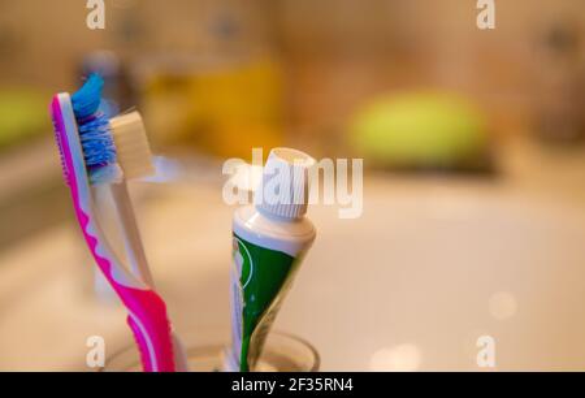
Given the green and white toothpaste tube seen at (267, 252) and the glass cup, the farther one from the lens is the glass cup.
The camera sees the toothbrush seen at (82, 177) at a depth of 0.368 m.
Seen from the camera, the green blurred object seen at (421, 132) lies further off than the spot at pixel (91, 229) by about 0.437 m.
Measured from the camera, the spot at pixel (365, 288) is 0.547 m away.
The real-world distance between the toothbrush seen at (82, 177) and the glass cup seen at (215, 353) is approximately 0.096 m.
The spot at pixel (76, 298) lies at roughly 0.570 m from the camera.
The spot at pixel (360, 316) has a depth from the camera of 0.514 m.
The green blurred object seen at (421, 132) lies at a distance from the green and white toothpaste tube seen at (267, 252) of about 0.455 m.
